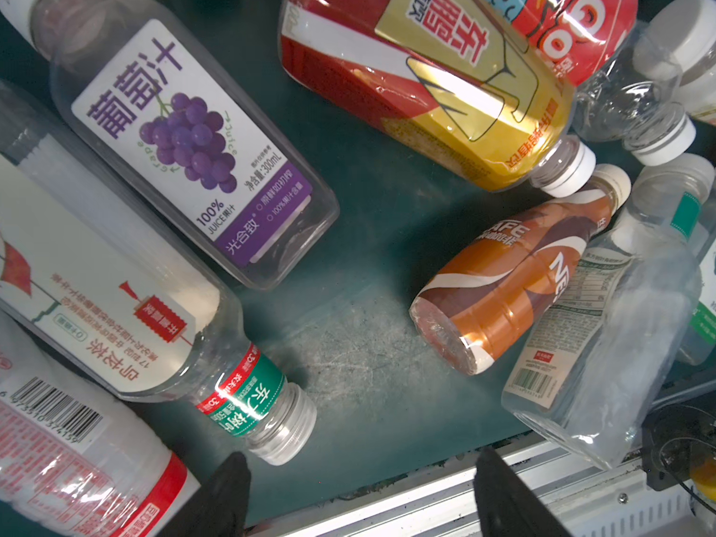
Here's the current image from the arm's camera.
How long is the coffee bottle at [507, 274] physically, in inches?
Looks like 6.8 inches.
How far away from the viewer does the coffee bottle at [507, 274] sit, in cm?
Roughly 18.5 centimeters from the viewpoint.
